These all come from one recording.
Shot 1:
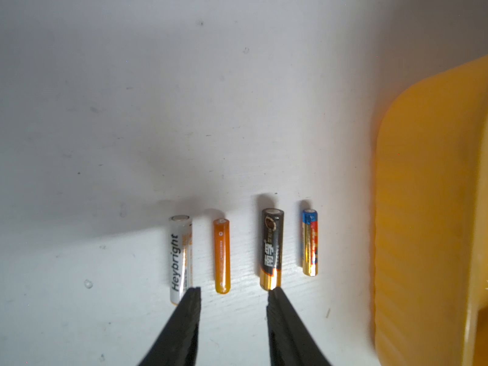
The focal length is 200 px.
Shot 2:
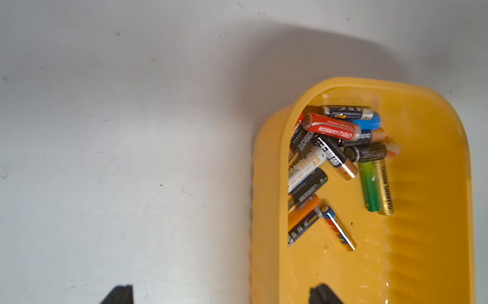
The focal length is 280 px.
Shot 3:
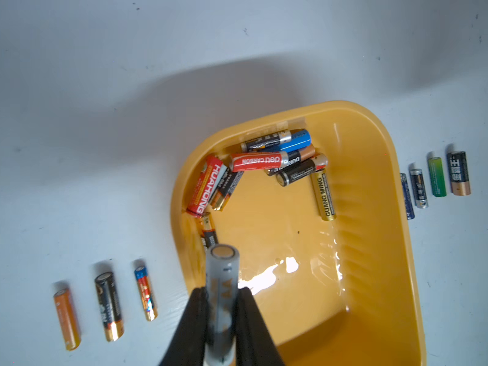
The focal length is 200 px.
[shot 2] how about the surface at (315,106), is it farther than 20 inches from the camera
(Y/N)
N.

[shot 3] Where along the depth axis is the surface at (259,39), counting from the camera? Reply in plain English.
It's 7.3 inches away.

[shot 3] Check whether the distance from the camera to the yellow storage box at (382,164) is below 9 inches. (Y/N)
Y.

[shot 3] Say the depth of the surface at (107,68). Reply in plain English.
It's about 5.9 inches away.

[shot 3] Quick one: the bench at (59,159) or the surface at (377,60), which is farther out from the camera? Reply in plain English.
The surface at (377,60), it's more distant.

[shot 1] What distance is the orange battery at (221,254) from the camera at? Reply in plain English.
Its depth is about 5.0 inches.

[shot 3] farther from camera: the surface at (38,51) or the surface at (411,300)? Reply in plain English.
The surface at (411,300) sits farther back.

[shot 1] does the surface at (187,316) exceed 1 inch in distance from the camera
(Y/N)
Y.

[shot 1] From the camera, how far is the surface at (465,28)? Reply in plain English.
Estimated at 6.0 inches.

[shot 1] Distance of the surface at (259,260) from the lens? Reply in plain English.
It's roughly 5.6 inches from the lens.

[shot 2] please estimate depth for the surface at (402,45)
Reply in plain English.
Somewhere near 11.5 inches.

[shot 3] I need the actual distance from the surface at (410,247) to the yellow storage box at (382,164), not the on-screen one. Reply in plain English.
2.4 inches or so.

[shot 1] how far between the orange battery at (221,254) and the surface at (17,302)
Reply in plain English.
Close to 4.6 inches.

